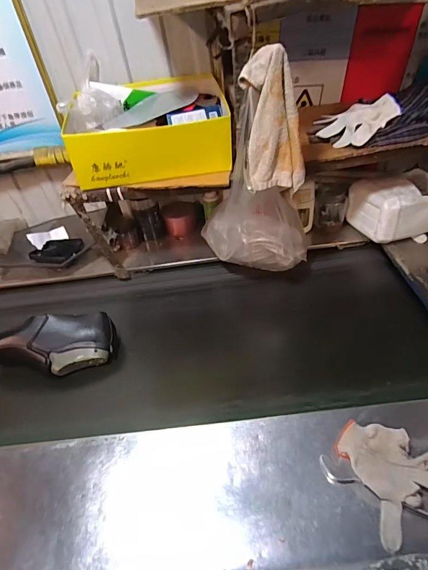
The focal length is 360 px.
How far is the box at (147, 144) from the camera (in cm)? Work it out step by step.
Opposite edges: (64, 145), (231, 121)
Physical span ≈ 38.3 cm
Span in pixels = √((231 - 64)² + (145 - 121)²) = 169 px
Distance = focal length × physical span / span in pixels = 360 × 38.3 / 169 = 81.6 cm
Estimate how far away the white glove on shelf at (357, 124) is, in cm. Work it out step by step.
Opposite edges: (314, 137), (397, 102)
Physical span ≈ 19.8 cm
Span in pixels = √((397 - 314)² + (137 - 102)²) = 90 px
Distance = focal length × physical span / span in pixels = 360 × 19.8 / 90 = 79.2 cm
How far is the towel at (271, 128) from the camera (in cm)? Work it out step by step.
Opposite edges: (266, 44), (279, 187)
Physical span ≈ 25.5 cm
Span in pixels = √((279 - 266)² + (187 - 44)²) = 144 px
Distance = focal length × physical span / span in pixels = 360 × 25.5 / 144 = 63.8 cm
